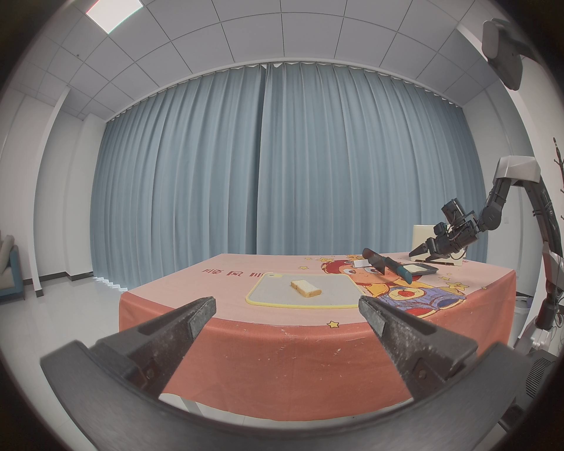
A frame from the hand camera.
### What's the as-the-crow-flies distance from pixel x=314, y=186 to pixel x=362, y=291, in feet? No need to be exact. Digits only.
4

### How far back from the lens is pixel x=285, y=234, in feet? No need to be exact. Digits only.
4

### Determine whether pixel x=314, y=186 is located at a distance greater than 7 ft from the camera. Reply YES or NO.
NO

### How far off is pixel x=174, y=270 from whoever took this picture, in feet? No need to be exact. Digits only.
4

### Which lies at the greater depth: pixel x=362, y=291 or pixel x=305, y=124?
pixel x=305, y=124

### Checking: how far is pixel x=303, y=109 from my camera right now, in feet? No need to be exact. Digits only.
4

